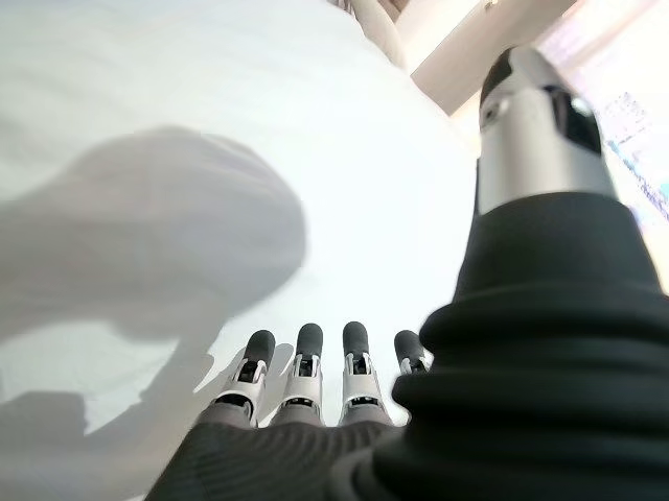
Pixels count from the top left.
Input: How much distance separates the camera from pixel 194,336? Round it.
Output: Approx. 0.17 m.
